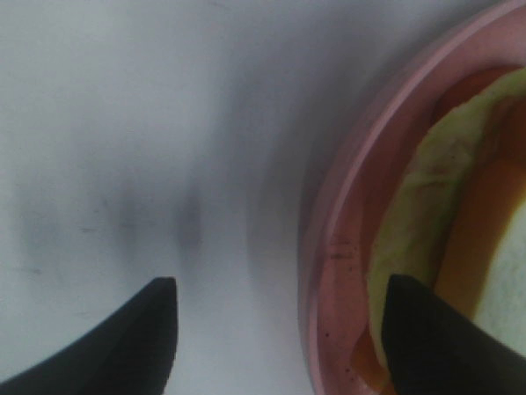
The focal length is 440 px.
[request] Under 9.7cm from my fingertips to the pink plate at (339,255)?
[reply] Yep.
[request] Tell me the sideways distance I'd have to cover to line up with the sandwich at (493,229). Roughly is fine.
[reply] Approximately 0.06m right.
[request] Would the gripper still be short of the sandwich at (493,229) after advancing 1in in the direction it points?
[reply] Nope.
